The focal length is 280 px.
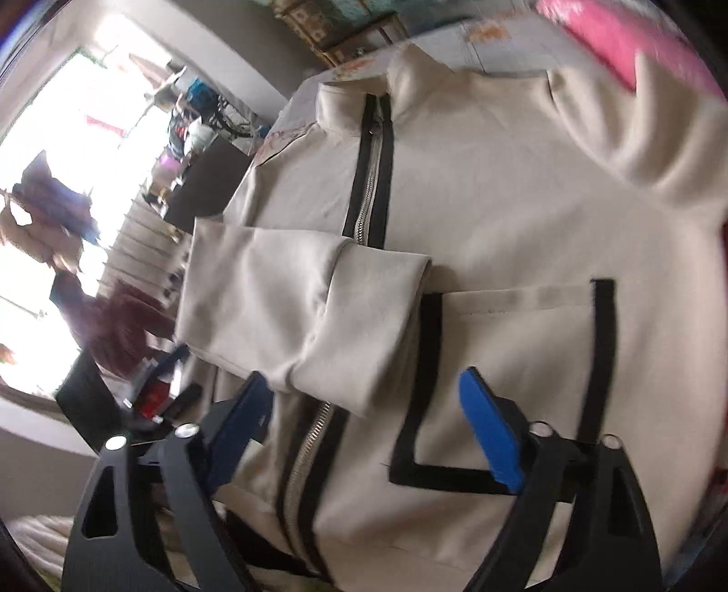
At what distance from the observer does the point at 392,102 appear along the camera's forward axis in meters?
0.261

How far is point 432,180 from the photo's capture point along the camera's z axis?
0.696 feet

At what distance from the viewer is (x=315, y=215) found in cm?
27.5

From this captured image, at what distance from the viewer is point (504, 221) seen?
0.155 metres

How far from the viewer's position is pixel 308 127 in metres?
0.393

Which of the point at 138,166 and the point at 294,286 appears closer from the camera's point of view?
the point at 294,286

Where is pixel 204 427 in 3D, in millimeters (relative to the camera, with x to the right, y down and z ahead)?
(-51, 42, 75)

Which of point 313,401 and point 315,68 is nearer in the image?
point 313,401

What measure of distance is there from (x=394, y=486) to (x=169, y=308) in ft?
5.870

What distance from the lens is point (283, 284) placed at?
259 millimetres

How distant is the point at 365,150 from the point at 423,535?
0.344 metres

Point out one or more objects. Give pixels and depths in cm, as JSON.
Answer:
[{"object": "pocket", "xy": [514, 364], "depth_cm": 13.2}, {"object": "zipper", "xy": [310, 446], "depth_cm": 18.2}]

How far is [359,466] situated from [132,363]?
154.2 cm

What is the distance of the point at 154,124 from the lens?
1669 millimetres

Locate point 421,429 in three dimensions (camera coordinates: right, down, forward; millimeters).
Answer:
(36, 75, 149)

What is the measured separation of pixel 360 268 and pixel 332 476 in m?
0.150

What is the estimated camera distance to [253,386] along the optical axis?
100mm

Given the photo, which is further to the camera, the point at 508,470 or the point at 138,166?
the point at 138,166
